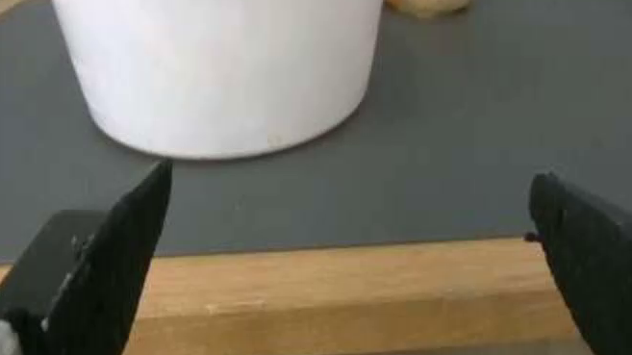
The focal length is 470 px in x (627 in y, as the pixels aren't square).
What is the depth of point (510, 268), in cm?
21.6
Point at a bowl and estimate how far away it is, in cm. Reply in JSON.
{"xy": [218, 23], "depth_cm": 22.9}
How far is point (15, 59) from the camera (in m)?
0.395
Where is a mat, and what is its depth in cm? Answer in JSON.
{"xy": [525, 101], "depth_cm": 33.3}
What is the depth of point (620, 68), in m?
0.375
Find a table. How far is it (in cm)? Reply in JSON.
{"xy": [314, 291], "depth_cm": 20.4}
